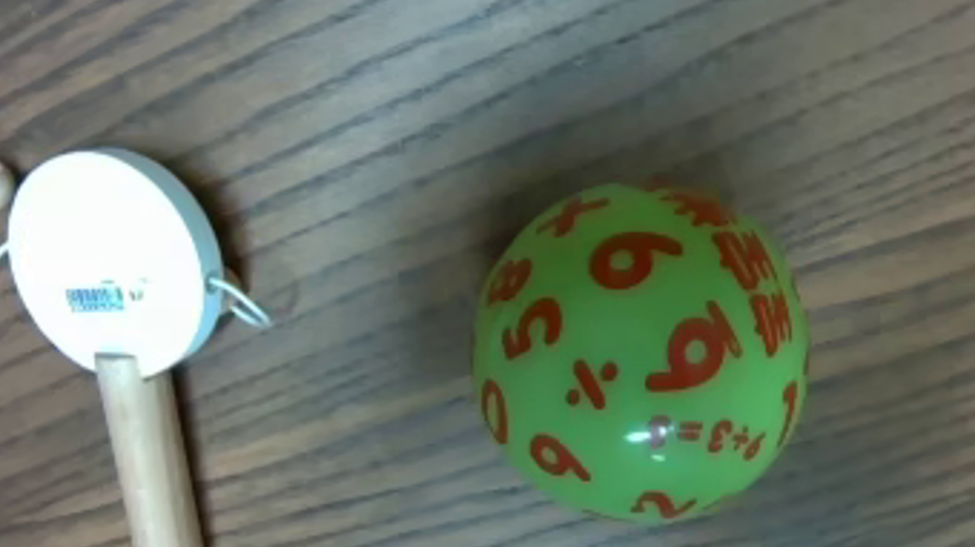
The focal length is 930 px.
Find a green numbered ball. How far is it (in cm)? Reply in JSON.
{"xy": [643, 336], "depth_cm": 15.2}
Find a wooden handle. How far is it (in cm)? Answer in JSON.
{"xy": [139, 399], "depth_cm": 20.6}
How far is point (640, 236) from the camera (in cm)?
15.9
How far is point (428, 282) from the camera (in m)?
0.215
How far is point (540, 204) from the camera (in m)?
0.211
